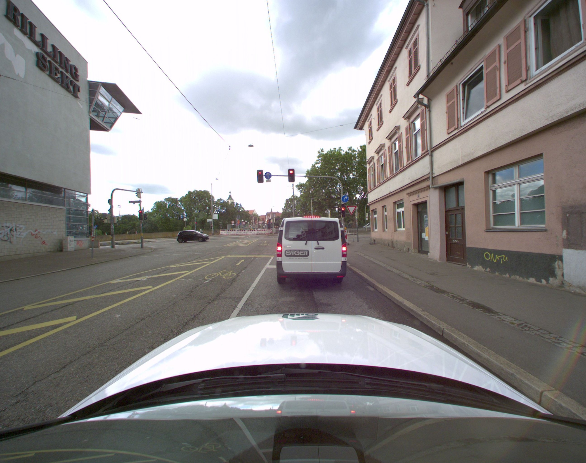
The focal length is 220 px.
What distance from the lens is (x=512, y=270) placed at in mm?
6002

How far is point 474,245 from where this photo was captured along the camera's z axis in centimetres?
729

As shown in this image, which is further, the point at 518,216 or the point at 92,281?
the point at 92,281

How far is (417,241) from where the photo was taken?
1129 cm

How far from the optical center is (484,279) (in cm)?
598

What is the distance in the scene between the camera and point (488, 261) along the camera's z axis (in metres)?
6.73

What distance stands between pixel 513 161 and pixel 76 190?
25.1 m

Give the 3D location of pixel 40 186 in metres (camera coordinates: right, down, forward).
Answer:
(-17.49, -2.95, 14.95)

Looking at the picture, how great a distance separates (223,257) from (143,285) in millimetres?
5482

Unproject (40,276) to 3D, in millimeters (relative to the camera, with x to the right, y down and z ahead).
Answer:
(-9988, 1780, 8540)

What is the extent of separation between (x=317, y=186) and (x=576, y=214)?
3765 cm

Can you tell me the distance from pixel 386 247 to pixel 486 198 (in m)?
8.03

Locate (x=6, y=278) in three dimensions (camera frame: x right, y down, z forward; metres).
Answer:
(-10.78, 1.77, 8.12)

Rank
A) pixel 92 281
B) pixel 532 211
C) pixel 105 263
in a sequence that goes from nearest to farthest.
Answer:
pixel 532 211 → pixel 92 281 → pixel 105 263

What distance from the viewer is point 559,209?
4.89 m

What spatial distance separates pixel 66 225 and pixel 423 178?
972 inches

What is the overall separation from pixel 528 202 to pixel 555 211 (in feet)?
2.69

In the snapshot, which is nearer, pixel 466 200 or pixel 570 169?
pixel 570 169

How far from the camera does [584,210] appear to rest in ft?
14.7

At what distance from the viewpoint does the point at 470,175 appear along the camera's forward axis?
7361 mm

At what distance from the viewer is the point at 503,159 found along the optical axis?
243 inches

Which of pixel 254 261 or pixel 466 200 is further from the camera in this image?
pixel 254 261

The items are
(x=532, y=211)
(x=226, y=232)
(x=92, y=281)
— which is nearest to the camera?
(x=532, y=211)
